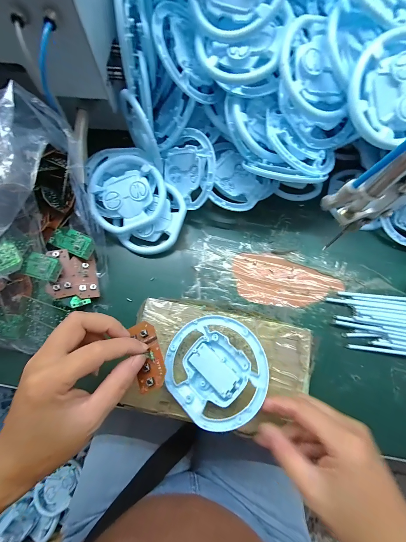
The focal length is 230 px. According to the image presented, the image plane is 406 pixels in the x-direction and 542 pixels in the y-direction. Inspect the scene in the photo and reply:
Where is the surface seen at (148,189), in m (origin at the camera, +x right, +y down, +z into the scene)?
(-0.073, -0.109, 0.311)

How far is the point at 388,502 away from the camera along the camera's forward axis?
0.153m

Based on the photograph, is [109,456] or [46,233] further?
[109,456]

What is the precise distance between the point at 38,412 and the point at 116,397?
50mm

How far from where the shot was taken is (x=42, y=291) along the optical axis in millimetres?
285

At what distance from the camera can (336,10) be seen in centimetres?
22.8

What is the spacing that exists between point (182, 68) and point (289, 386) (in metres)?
0.377

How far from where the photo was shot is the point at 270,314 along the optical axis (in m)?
0.306

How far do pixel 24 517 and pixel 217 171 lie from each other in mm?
822

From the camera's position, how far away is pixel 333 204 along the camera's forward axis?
152 mm

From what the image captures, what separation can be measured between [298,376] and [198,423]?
4.78 inches

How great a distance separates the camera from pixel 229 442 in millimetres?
380

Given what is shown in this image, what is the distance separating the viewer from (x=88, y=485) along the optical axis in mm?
337

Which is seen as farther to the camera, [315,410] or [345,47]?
[345,47]

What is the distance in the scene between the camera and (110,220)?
33.1cm

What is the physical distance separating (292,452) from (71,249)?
32.0cm

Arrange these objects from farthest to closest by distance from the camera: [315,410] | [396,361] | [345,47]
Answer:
1. [396,361]
2. [345,47]
3. [315,410]

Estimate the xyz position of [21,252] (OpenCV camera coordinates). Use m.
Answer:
(-0.216, -0.022, 0.276)

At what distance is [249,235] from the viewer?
34.0 cm

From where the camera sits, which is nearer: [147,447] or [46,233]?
[46,233]

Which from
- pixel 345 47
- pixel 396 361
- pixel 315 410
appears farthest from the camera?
pixel 396 361

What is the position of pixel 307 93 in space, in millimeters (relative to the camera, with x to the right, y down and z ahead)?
(113, -192, 251)

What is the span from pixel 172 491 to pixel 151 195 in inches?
15.43
